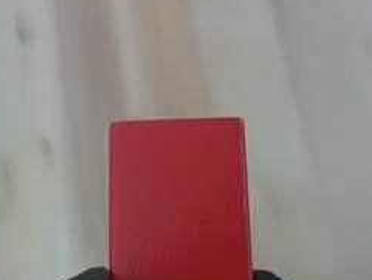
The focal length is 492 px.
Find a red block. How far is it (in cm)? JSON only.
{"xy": [179, 256], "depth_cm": 10.3}
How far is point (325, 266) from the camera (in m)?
0.237
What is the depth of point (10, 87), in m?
0.286
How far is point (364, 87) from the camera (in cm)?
25.5
